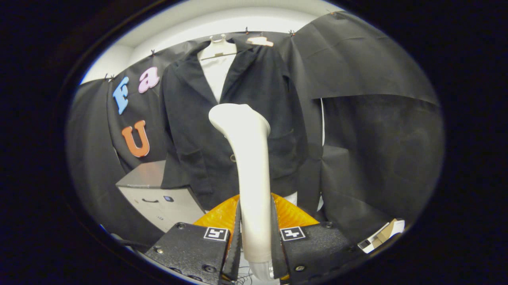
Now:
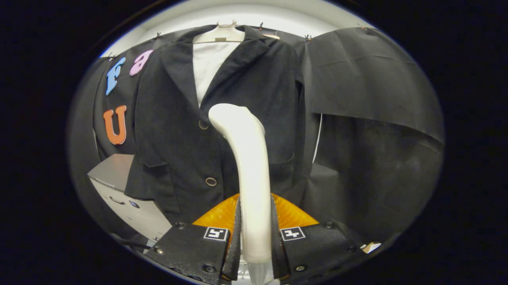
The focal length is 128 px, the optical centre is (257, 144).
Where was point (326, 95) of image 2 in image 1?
[320, 81]
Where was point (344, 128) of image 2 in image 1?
[343, 108]
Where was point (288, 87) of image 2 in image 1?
[278, 82]
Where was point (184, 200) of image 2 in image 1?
[216, 178]
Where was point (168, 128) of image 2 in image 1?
[198, 124]
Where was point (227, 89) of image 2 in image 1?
[234, 92]
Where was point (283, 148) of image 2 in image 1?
[283, 126]
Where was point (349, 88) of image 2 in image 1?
[337, 71]
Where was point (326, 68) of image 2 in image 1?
[313, 57]
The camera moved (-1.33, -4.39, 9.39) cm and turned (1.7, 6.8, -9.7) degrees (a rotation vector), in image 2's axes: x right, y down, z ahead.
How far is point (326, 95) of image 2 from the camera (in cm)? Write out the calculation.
Same point in image 1: (320, 81)
Lens distortion: too large to triangulate
Depth by eye ≈ 59.1 cm
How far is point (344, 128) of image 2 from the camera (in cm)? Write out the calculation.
Same point in image 1: (343, 108)
Lens distortion: too large to triangulate
Depth by eye ≈ 61.9 cm
